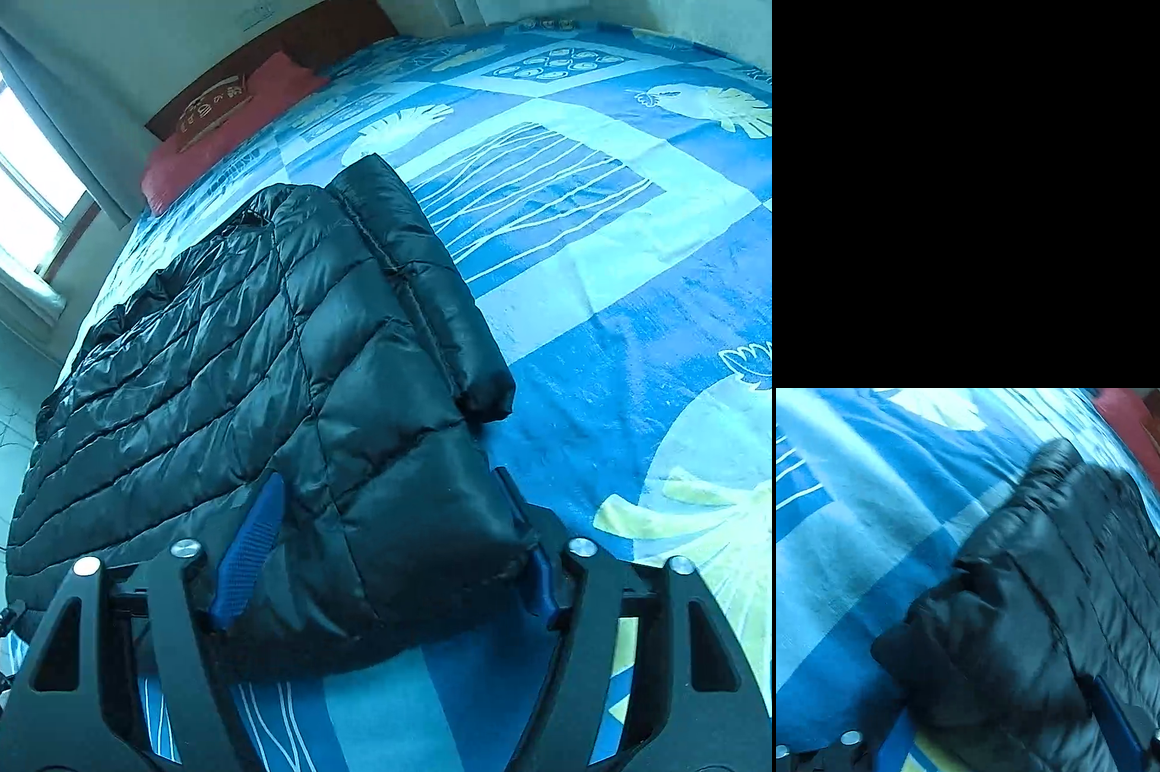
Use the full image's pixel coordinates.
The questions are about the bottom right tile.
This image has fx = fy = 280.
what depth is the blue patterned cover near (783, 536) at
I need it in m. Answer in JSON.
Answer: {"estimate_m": 0.102}
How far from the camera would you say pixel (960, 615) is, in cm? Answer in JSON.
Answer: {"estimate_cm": 9.6}
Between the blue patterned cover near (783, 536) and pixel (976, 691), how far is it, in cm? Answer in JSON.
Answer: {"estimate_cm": 10.5}
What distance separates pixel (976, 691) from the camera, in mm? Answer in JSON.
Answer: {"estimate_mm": 90}
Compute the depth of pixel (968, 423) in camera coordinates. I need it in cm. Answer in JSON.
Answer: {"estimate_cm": 22.7}
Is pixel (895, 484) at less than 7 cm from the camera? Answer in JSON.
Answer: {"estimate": false}
